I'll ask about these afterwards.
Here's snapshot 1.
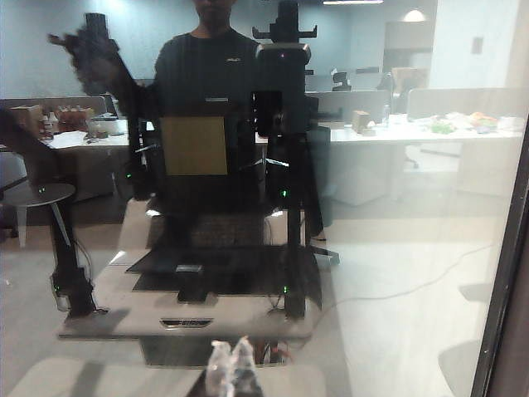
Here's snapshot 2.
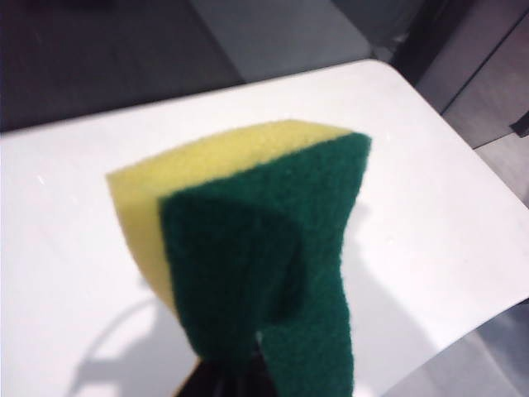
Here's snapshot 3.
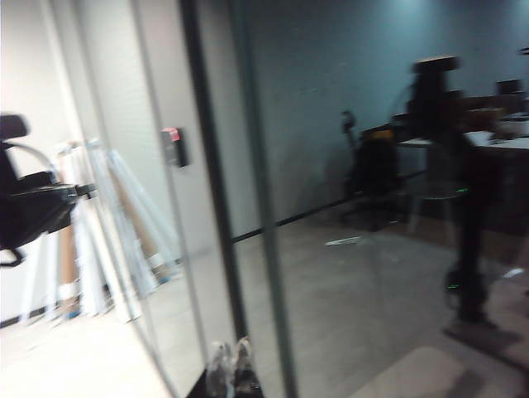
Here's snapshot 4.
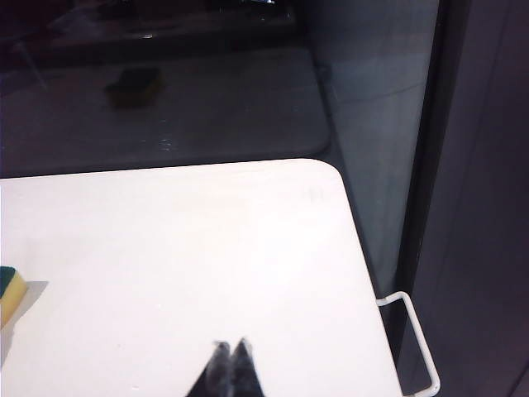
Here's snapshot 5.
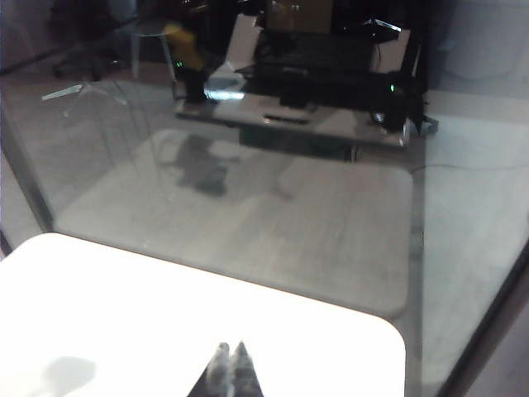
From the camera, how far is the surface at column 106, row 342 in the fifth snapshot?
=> 0.570m or so.
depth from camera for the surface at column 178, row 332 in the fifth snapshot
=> The camera is 0.585m from the surface at column 178, row 332 in the fifth snapshot.
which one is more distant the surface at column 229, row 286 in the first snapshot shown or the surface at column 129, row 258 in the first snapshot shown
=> The surface at column 129, row 258 in the first snapshot shown is farther.
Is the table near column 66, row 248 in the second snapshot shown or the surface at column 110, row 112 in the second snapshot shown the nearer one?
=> Going with the table near column 66, row 248 in the second snapshot shown.
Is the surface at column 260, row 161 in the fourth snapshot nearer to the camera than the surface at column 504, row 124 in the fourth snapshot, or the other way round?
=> The surface at column 504, row 124 in the fourth snapshot, I think.
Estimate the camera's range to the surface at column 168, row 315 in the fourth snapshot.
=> Maybe 0.291m.
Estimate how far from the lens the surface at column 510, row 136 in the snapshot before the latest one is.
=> 0.395m from the camera.
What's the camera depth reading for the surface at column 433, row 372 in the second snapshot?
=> 1.164m.
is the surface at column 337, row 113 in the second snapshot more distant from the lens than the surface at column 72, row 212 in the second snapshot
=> Yes
